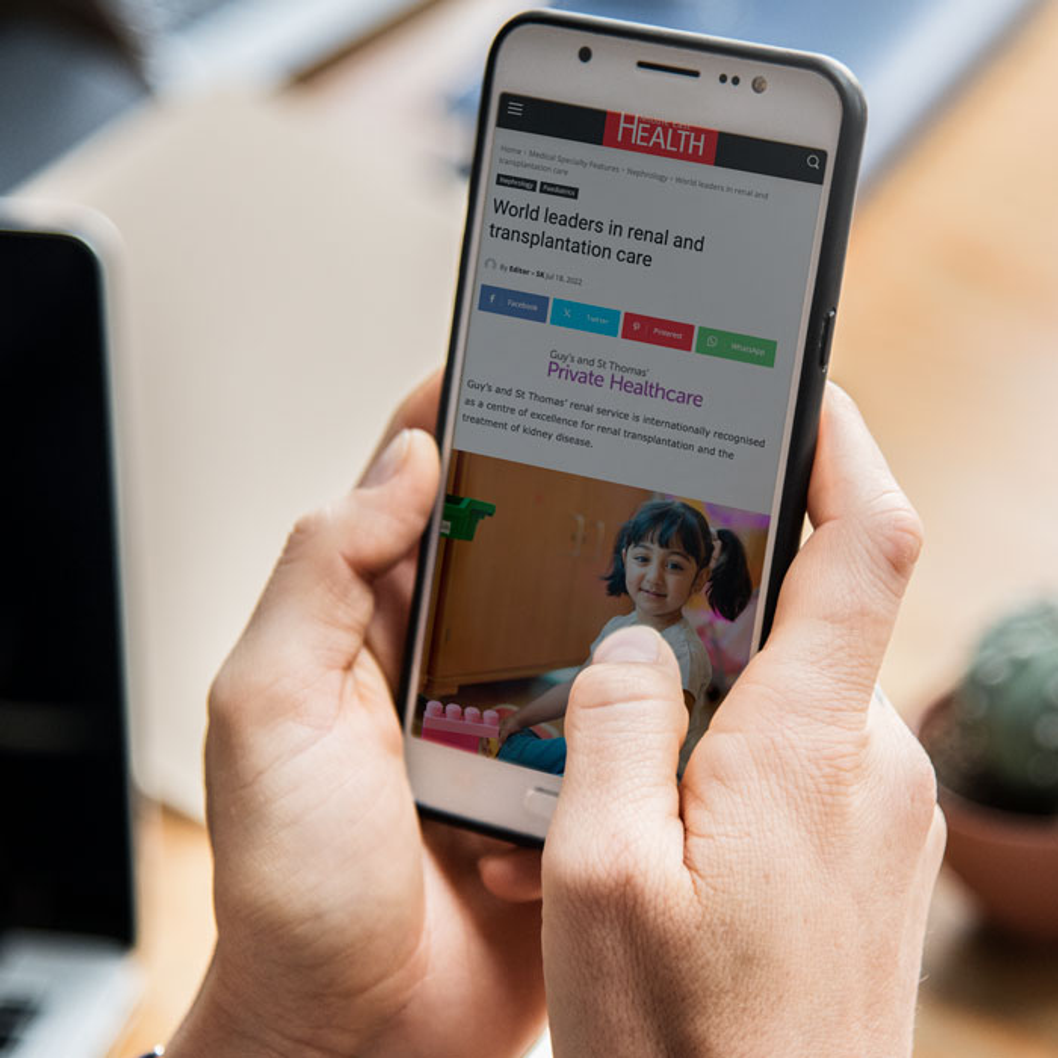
<question>Next, the distance between the smartphone at pixel x=618, y=387 and pixel x=825, y=887. In inches, please. Round it. Answer in JSON.</question>
<answer>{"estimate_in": 4}</answer>
<question>How far back from the lens is the smartphone? In inches, please. Round it. Answer in JSON.</question>
<answer>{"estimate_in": 15}</answer>
<question>Which would the camera see as farther away: pixel x=505, y=284 or pixel x=825, y=887? Answer in JSON.</question>
<answer>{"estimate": "pixel x=505, y=284"}</answer>
<question>What's the depth to pixel x=780, y=275? In inches, please. Round it. Answer in JSON.</question>
<answer>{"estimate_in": 14}</answer>
<question>Report the point-to-point distance between the black phone case at pixel x=815, y=319 and pixel x=816, y=165. In inches, please. Round it. Answer in JSON.</question>
<answer>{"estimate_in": 1}</answer>
